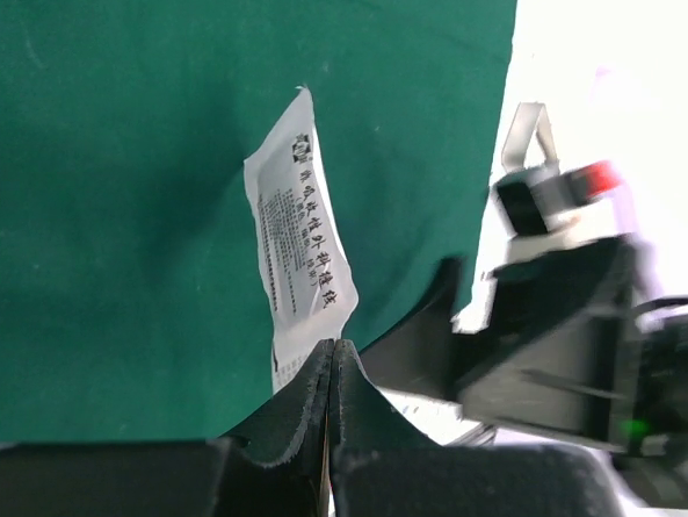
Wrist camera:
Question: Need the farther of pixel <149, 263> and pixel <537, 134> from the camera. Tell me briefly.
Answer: Probably pixel <537, 134>.

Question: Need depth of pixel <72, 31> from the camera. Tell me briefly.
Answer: Maybe 15.7 cm.

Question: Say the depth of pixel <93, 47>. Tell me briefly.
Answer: Depth: 16.3 cm.

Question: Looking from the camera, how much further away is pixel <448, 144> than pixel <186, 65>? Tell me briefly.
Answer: By about 21.4 cm.

